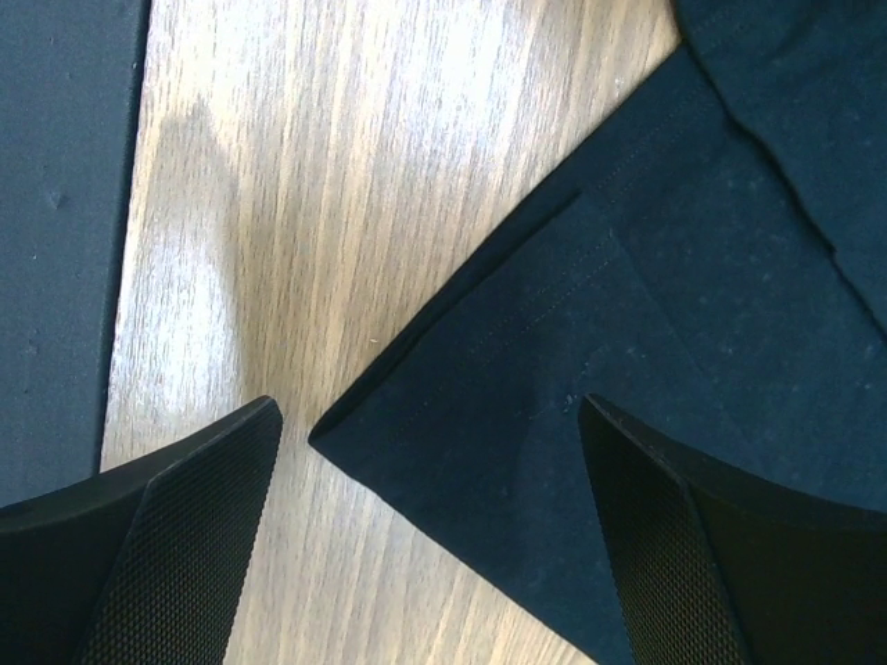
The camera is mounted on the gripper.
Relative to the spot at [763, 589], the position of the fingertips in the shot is higher.
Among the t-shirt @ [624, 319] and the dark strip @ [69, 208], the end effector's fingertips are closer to the t-shirt.
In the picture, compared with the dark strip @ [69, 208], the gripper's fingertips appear lower.
